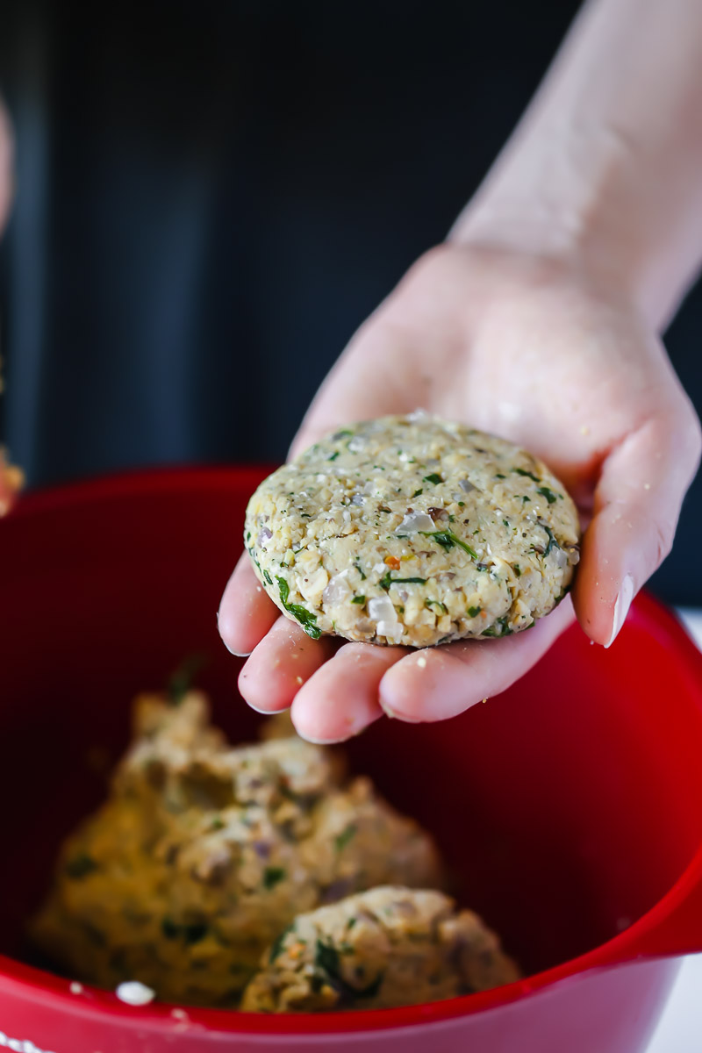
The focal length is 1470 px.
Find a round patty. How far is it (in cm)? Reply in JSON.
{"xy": [411, 535], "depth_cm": 38.2}
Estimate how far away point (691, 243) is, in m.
0.54
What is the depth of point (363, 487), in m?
0.40
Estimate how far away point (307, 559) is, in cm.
37.7
